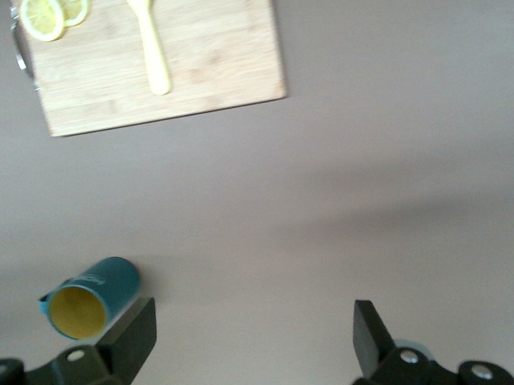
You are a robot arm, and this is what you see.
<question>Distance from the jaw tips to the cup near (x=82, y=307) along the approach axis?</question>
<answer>29.7 centimetres.</answer>
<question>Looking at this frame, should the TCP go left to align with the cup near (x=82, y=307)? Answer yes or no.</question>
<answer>Yes.</answer>
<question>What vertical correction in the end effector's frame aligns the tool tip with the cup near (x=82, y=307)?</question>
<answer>14.9 centimetres down.</answer>
